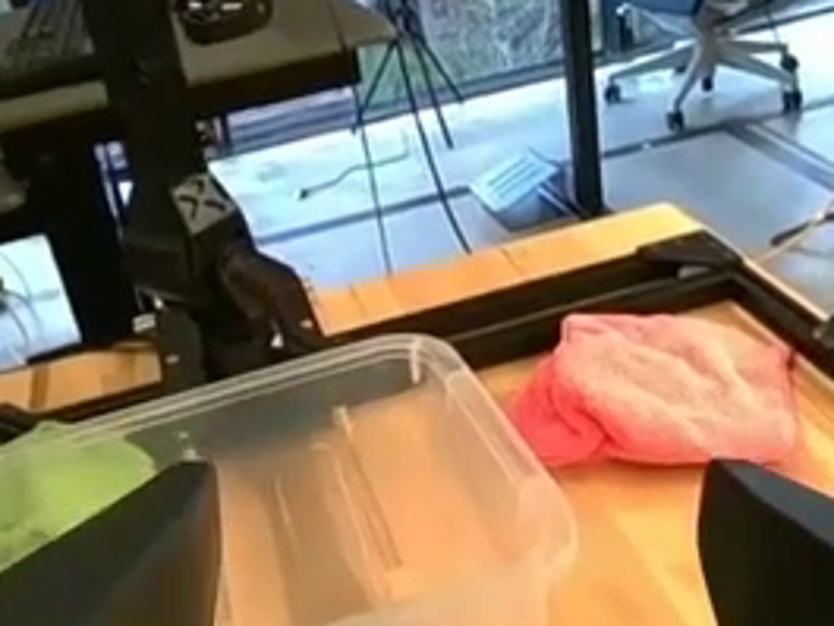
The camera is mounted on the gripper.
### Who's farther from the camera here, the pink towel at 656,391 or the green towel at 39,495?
the pink towel

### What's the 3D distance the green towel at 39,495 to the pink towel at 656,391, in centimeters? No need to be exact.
37 cm

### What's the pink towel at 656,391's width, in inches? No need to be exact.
7 in

